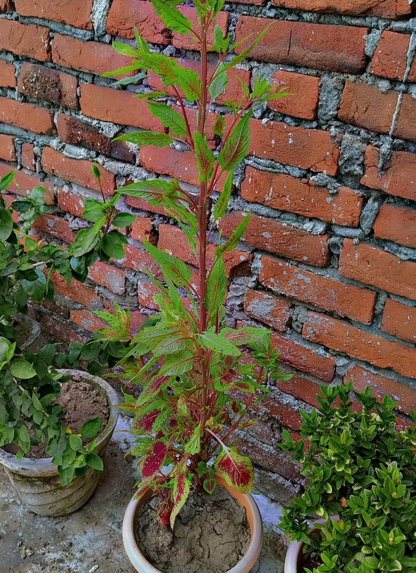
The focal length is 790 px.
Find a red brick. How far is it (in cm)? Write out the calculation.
Location: (305, 43)
Edges: (236, 33), (365, 55)
Apparent span = √((365 - 236)² + (55 - 33)²) = 131 px
Real span ≈ 22.8 cm
Distance from the camera = focal length × real span / apparent span = 790 × 22.8 / 131 = 137.5 cm
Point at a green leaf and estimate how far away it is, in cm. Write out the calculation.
Location: (147, 138)
Edges: (115, 137), (174, 140)
Apparent span = √((174 - 115)² + (140 - 137)²) = 59 px
Real span ≈ 9.2 cm
Distance from the camera = focal length × real span / apparent span = 790 × 9.2 / 59 = 123.2 cm
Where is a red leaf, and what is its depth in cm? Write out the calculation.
Location: (236, 469)
Edges: (222, 451), (250, 490)
Apparent span = √((250 - 222)² + (490 - 451)²) = 48 px
Real span ≈ 8.0 cm
Distance from the camera = focal length × real span / apparent span = 790 × 8.0 / 48 = 131.7 cm
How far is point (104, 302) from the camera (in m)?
1.932
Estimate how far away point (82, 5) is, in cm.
162.5
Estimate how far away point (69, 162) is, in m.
1.811
